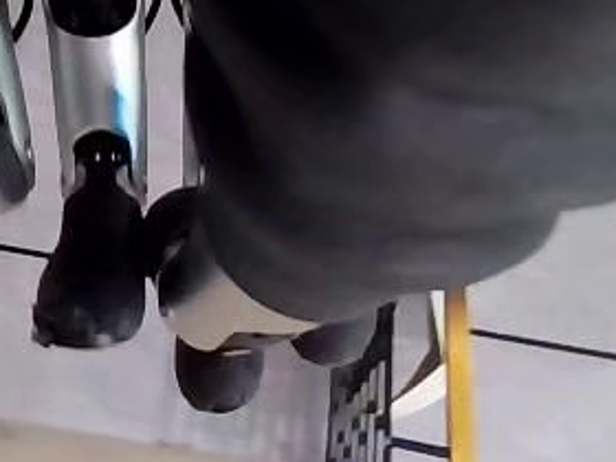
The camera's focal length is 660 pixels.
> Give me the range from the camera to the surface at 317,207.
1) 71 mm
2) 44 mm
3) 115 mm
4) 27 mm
1) 71 mm
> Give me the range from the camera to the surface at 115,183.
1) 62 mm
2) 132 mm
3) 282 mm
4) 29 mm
2) 132 mm
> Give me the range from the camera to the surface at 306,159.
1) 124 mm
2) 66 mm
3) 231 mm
2) 66 mm
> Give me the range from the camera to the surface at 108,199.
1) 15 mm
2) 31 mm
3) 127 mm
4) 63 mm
3) 127 mm
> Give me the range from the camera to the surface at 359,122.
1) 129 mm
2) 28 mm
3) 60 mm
3) 60 mm
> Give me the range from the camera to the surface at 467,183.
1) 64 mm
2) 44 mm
1) 64 mm
